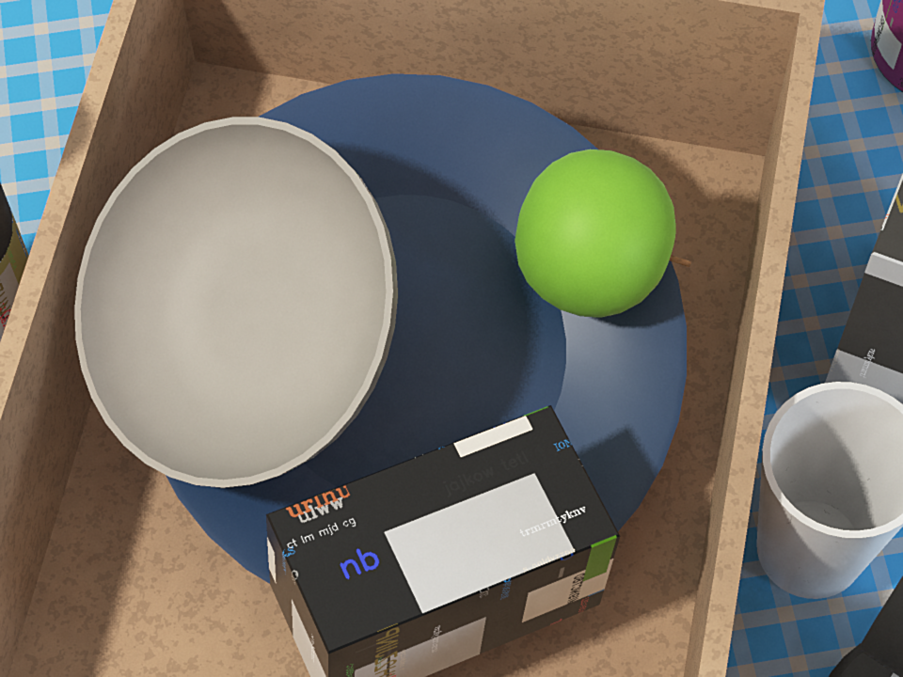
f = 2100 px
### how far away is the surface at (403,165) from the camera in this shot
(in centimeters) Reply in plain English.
Close to 90.5 centimetres.

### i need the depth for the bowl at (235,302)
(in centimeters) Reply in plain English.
The bowl at (235,302) sits about 86.6 centimetres away.

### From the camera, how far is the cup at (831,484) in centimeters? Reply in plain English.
Looks like 90.8 centimetres.

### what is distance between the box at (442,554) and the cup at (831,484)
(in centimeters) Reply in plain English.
~20.3 centimetres

